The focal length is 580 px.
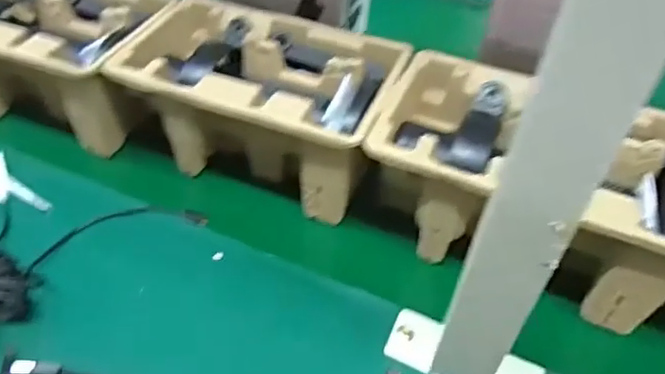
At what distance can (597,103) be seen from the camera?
0.740 feet

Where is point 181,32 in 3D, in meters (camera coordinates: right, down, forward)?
(-0.142, -0.145, 0.524)

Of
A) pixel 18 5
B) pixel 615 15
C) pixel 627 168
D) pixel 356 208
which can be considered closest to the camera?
pixel 615 15

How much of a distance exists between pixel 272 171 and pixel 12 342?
0.795 feet

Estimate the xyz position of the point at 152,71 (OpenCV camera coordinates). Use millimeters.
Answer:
(-147, -94, 453)

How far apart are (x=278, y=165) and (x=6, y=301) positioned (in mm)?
237

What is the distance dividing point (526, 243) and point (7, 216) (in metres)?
0.400

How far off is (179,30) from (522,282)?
0.373 meters

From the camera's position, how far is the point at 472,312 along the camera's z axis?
1.122 feet

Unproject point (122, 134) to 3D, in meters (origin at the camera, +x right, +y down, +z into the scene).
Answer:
(-0.198, -0.049, 0.524)

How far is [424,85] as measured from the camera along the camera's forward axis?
50.5 cm

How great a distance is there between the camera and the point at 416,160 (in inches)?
15.95

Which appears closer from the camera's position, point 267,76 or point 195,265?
point 195,265

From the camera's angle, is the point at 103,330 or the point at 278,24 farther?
the point at 278,24

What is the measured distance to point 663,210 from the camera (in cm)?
41.1

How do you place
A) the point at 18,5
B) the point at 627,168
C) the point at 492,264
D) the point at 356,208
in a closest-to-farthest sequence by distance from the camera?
the point at 492,264 → the point at 627,168 → the point at 356,208 → the point at 18,5

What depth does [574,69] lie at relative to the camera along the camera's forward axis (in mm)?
223

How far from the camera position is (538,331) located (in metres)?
0.455

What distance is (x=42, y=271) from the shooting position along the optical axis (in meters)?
0.423

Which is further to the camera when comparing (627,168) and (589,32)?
(627,168)

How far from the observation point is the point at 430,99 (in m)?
0.507

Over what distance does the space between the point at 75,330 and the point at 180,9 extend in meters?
0.300

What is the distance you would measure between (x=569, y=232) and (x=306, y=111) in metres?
0.210
